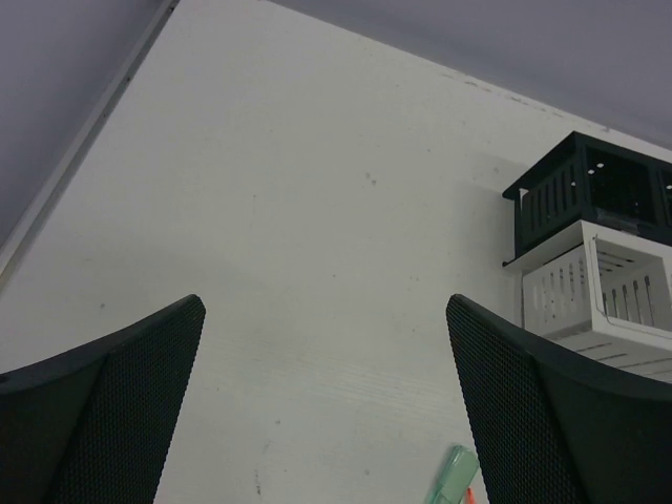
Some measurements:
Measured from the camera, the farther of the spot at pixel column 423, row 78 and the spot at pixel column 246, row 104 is the spot at pixel column 423, row 78.
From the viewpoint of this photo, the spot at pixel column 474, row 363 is 4.8 inches away.
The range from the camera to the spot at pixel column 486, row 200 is 20.7 inches.
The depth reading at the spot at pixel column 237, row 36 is 21.1 inches.
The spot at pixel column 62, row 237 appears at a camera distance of 15.2 inches.
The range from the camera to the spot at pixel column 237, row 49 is 20.7 inches.
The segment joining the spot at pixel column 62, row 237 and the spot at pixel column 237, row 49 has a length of 12.4 inches.
